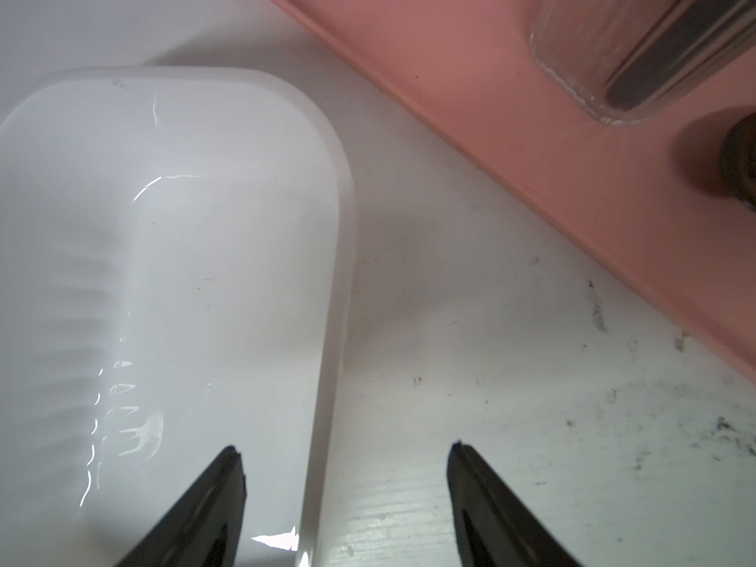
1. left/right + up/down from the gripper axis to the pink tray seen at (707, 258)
right by 15.1 cm and up by 3.6 cm
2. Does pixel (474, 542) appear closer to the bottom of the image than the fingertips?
yes
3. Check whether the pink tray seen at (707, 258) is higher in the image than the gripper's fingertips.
yes
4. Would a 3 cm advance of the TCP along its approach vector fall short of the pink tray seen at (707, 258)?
yes
